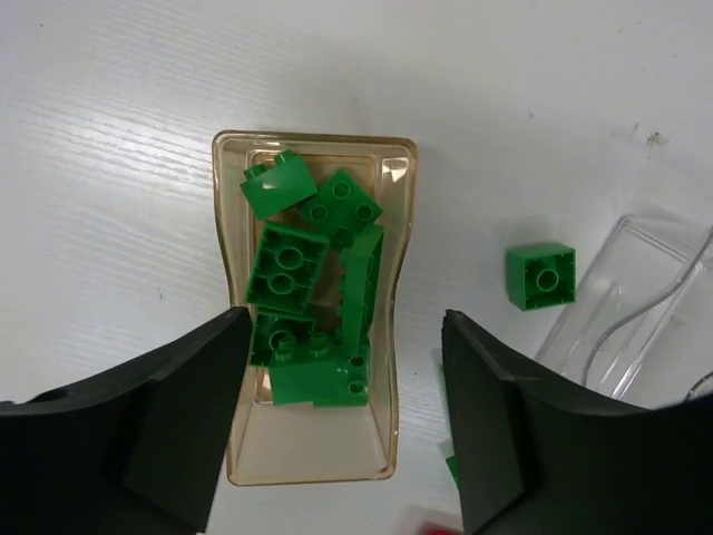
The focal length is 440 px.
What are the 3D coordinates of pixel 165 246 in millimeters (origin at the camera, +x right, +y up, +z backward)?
(-104, 13, -236)

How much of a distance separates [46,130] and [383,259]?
180 mm

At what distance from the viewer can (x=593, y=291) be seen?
272 millimetres

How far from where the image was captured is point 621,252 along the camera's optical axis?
0.877 feet

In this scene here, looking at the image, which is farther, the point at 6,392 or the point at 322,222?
the point at 6,392

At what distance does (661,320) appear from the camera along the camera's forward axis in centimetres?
28.3

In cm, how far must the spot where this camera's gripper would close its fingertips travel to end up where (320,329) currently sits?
7.9

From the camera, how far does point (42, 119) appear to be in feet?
0.70

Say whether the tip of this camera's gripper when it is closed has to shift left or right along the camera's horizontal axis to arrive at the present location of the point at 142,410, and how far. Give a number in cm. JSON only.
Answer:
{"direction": "left", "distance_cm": 3.3}

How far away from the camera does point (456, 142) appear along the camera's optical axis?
9.42 inches

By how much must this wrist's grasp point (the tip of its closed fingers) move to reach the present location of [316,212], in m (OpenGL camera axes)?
(-0.013, 0.045, -0.057)

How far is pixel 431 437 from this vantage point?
0.940 ft

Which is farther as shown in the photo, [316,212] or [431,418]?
[431,418]

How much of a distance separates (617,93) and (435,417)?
0.22 m

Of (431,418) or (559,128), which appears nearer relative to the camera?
(559,128)

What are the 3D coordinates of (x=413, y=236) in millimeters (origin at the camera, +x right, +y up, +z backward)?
(33, 20, -251)

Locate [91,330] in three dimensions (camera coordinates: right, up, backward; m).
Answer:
(-0.149, -0.033, -0.244)

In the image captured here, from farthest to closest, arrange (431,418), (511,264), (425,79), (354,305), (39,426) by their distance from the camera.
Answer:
(431,418), (511,264), (425,79), (354,305), (39,426)

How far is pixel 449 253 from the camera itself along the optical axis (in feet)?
0.84

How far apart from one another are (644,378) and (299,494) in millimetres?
245

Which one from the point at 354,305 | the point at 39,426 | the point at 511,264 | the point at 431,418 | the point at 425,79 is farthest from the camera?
the point at 431,418

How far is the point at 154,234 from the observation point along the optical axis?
23.4cm

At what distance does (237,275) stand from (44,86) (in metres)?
0.14

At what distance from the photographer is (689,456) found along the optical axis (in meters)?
0.04

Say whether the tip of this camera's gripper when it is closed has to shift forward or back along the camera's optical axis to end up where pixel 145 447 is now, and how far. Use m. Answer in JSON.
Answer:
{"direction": "back", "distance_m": 0.069}

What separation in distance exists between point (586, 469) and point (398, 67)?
0.710 feet

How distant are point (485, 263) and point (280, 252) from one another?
13.0 centimetres
